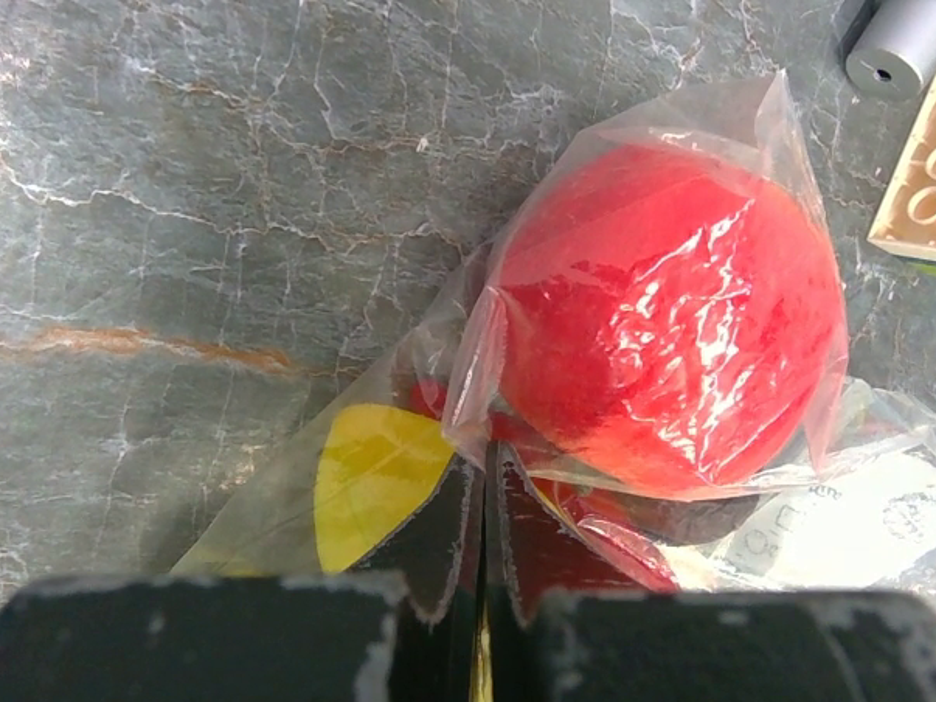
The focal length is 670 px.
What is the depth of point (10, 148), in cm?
12.7
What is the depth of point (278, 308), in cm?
16.0
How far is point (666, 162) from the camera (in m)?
0.132
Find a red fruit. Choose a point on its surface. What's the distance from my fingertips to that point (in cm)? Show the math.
Where the fingertips would meet: pixel (485, 459), depth: about 14.9 cm
Red fruit: pixel (669, 283), depth: about 12.3 cm
Forward = object depth - fingertip depth = 12.3 - 14.9 = -2.6 cm
Right of the fingertips: about 3.4 cm
Down from the fingertips: about -3.5 cm
Distance = sqrt(forward^2 + right^2 + down^2) = sqrt((-2.6)^2 + 3.4^2 + (-3.5)^2) = 5.5 cm
